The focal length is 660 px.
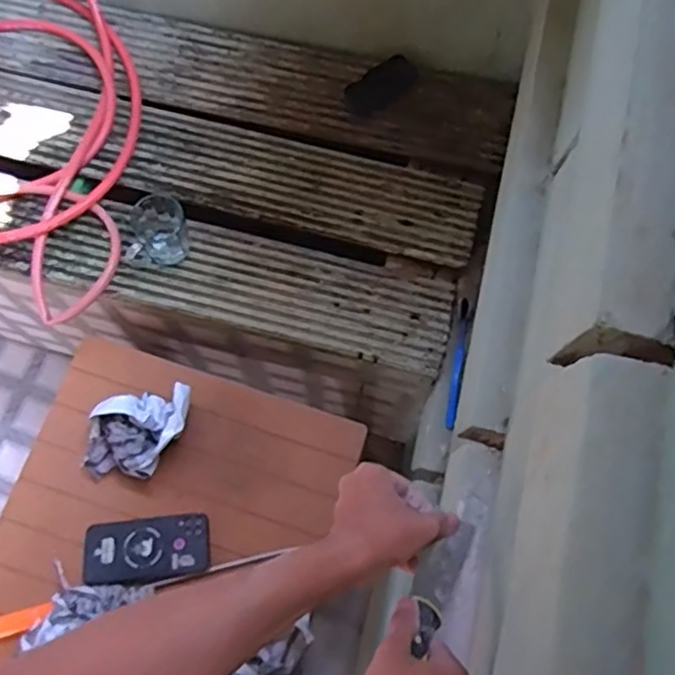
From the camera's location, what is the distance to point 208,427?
965 millimetres

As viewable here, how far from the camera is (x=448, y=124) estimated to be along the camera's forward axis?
1.011 metres

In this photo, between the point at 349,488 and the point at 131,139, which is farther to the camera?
the point at 131,139

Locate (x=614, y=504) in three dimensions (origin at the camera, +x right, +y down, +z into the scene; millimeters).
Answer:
(132, 80, 322)

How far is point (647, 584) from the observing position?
0.307 m

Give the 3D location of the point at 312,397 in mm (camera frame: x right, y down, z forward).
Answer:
(-46, 108, 1194)

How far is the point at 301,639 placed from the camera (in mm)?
806

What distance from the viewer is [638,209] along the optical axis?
37.0cm

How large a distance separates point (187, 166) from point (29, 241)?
25.5 cm

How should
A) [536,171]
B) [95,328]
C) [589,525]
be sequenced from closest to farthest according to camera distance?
1. [589,525]
2. [536,171]
3. [95,328]

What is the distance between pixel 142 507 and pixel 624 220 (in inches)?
30.10

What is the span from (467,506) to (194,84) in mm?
781

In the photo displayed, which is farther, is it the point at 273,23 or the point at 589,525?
the point at 273,23

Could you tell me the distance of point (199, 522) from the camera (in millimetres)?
922

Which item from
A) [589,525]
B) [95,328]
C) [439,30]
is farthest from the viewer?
[95,328]

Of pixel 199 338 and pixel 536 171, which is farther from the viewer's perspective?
pixel 199 338

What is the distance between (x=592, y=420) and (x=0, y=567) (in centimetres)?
84.2

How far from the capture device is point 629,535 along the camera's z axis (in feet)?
1.038

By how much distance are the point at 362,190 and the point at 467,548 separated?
0.580 meters

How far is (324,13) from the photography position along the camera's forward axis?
100.6 cm

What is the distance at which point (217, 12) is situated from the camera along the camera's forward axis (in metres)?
1.033

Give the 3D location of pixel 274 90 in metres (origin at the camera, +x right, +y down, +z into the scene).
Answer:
(-0.100, -0.393, 1.036)

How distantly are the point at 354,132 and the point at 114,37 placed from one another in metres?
0.411
